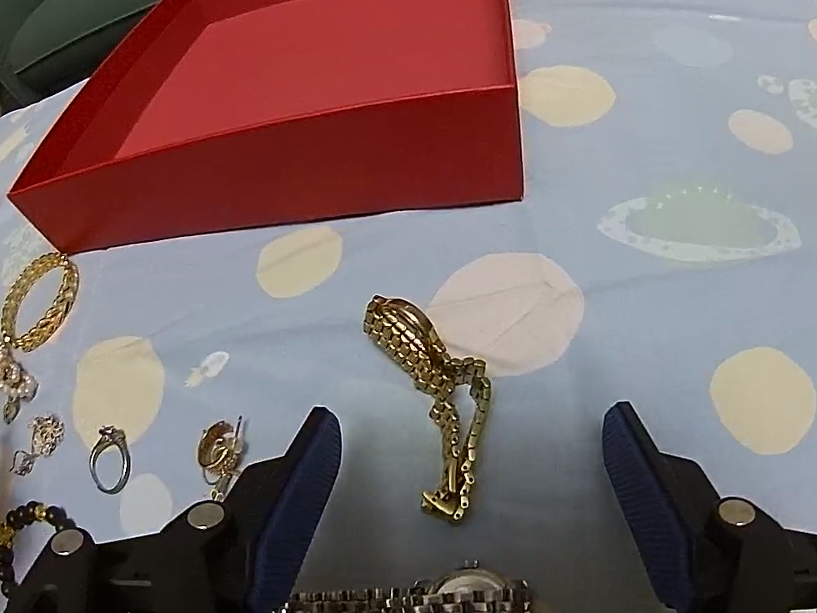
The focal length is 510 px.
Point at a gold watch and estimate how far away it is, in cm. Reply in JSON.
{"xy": [442, 394], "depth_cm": 14.1}
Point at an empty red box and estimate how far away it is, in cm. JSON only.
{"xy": [299, 152], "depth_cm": 16.2}
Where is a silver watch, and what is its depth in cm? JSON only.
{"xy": [417, 604], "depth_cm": 10.8}
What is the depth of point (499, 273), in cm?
16.7
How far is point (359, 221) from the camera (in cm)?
18.9
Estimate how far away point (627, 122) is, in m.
0.202
